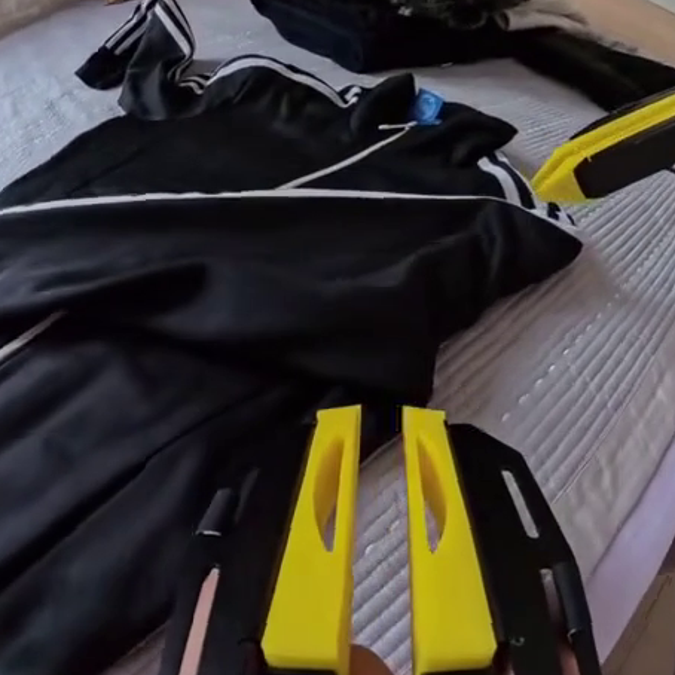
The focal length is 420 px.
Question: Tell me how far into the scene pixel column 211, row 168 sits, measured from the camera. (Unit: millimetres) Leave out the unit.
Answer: 375

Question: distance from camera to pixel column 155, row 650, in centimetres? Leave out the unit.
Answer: 16

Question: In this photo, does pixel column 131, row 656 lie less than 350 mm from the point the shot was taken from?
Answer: yes

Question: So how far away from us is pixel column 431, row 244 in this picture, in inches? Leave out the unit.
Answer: 12

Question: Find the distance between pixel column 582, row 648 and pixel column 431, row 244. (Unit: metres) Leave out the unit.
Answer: 0.28

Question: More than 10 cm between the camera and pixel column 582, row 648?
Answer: no

